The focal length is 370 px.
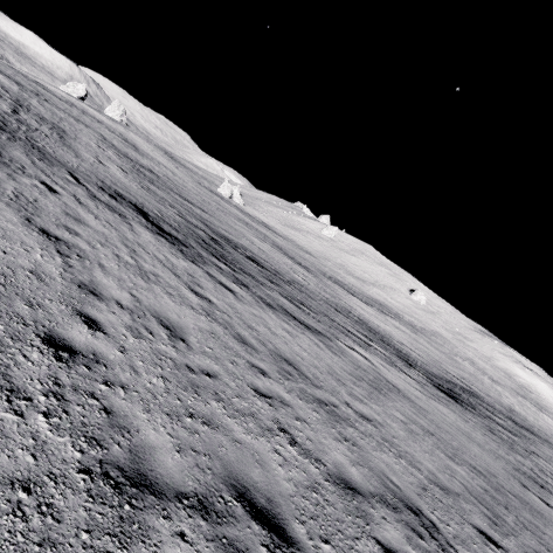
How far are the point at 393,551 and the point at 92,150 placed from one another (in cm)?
2673

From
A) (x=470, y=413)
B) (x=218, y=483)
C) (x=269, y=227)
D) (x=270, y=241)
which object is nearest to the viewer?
(x=218, y=483)

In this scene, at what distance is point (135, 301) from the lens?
7744 mm

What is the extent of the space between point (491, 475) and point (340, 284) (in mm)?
37145

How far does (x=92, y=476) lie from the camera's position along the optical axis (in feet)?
11.9

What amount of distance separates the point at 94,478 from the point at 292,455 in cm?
359

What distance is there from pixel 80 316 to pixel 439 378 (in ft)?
91.8

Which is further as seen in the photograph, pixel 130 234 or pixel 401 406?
pixel 401 406

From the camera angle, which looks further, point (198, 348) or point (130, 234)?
point (130, 234)

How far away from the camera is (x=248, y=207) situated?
247 ft

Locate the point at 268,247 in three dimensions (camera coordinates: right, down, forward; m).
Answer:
(-1.00, -3.07, 38.92)

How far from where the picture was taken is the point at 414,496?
7988 millimetres

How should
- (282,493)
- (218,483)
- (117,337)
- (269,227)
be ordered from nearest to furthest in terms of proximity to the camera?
(218,483), (282,493), (117,337), (269,227)

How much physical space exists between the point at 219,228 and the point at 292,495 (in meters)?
24.8

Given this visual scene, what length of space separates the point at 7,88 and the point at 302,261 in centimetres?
3383

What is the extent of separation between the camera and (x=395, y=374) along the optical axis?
62.5 feet

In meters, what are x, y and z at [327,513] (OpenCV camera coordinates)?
(0.71, 3.42, 5.59)

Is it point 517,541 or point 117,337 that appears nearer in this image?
point 117,337

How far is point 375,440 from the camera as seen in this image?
30.9 feet

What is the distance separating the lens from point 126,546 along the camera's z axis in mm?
3258

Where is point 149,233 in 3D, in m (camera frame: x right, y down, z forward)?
(-4.86, -1.64, 13.74)

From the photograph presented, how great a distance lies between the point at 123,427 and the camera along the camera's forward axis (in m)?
4.44

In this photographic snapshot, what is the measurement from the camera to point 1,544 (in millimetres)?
2655
